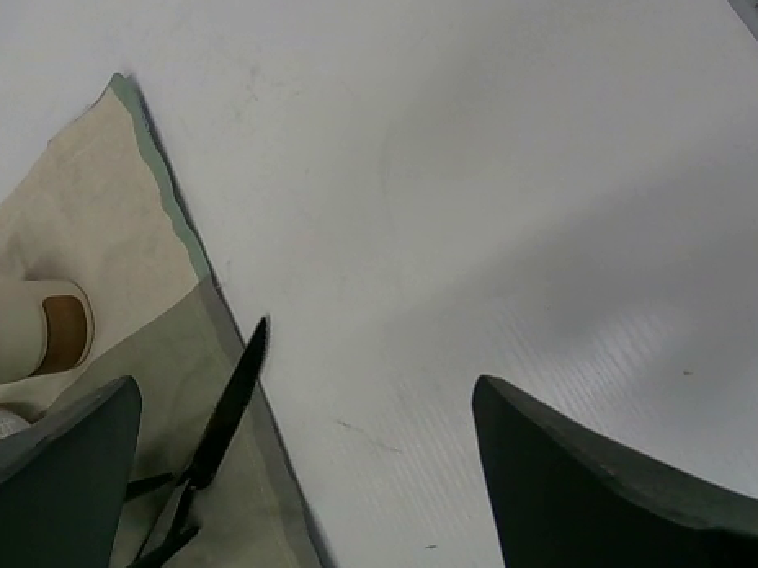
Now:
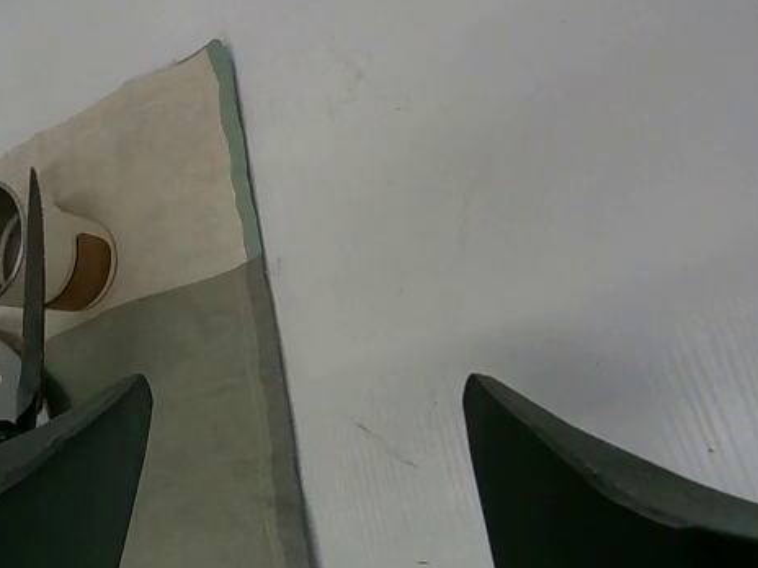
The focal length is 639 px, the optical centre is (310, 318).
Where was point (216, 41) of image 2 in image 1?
[117, 75]
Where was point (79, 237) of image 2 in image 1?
[45, 302]
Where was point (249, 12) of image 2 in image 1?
[141, 36]
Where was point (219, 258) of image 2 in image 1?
[175, 286]
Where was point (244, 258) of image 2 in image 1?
[195, 280]
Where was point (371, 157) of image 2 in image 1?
[283, 148]
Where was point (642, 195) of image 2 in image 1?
[550, 113]
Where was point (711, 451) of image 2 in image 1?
[685, 369]
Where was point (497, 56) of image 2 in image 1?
[374, 9]
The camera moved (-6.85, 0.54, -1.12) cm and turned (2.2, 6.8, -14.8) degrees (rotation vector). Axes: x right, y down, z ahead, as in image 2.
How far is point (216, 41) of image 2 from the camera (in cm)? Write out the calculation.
Match in image 1: (117, 75)
Lens distortion: small
With the camera's turn undone = (117, 75) rotated by (-2.2, -6.8, 14.8) degrees = (104, 42)
Shift in x = 104 - 216 = -112 px
Pixels from centre = 104 - 310 = -206 px
Depth = (focal length * move right - pixels from centre * move ahead) / shift = (639 * (-6.85) - (-206) * (-1.12)) / (-112) = (-4377.15 - 230.72) / (-112) = -4607.87 / (-112) = 41.1 cm
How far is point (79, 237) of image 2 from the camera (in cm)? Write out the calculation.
Match in image 1: (45, 302)
Lens distortion: small
With the camera's turn undone = (45, 302) rotated by (-2.2, -6.8, 14.8) degrees = (-37, 245)
Shift in x = -37 - 79 = -116 px
Pixels from centre = -37 - 310 = -347 px
Depth = (focal length * move right - pixels from centre * move ahead) / shift = (639 * (-6.85) - (-347) * (-1.12)) / (-116) = (-4377.15 - 388.64) / (-116) = -4765.79 / (-116) = 41.1 cm
